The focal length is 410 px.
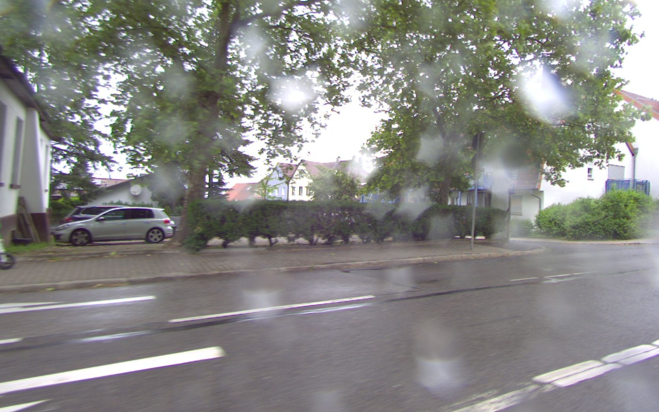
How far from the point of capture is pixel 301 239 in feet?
47.4

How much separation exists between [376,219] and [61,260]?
27.9 ft

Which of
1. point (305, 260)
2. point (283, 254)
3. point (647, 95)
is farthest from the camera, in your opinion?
point (647, 95)

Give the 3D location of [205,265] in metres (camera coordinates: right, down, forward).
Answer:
(-2.62, 1.20, 8.65)

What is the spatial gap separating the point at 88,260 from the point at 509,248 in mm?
11571

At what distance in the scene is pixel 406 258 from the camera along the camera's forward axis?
1071cm

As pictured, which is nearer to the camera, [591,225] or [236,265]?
[236,265]

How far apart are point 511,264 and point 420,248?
289cm

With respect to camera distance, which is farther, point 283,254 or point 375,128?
point 375,128

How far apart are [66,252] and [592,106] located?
17078mm

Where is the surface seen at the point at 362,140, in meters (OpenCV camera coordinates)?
(1.56, -2.99, 19.38)

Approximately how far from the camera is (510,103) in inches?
469

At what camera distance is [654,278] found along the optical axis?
25.7 ft

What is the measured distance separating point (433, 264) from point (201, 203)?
599 cm

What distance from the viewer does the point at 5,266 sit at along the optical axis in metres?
8.03

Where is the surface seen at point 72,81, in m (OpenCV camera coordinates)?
(-7.66, -3.55, 12.06)

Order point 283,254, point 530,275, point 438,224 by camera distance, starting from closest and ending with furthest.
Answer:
point 530,275 → point 283,254 → point 438,224

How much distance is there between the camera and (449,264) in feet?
31.1

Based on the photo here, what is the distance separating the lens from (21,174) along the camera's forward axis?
1626 centimetres

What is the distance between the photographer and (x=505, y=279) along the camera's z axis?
7.66m

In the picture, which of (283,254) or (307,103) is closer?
(283,254)

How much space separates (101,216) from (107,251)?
703 centimetres

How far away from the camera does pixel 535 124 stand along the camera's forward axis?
14350 millimetres
